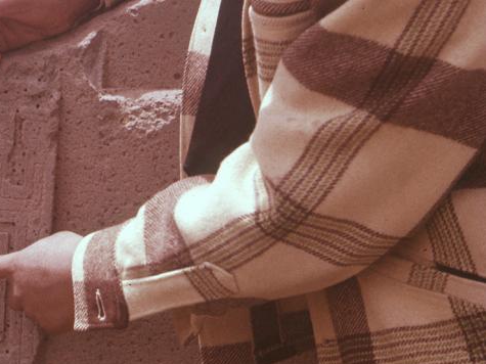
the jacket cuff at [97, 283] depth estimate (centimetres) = 187
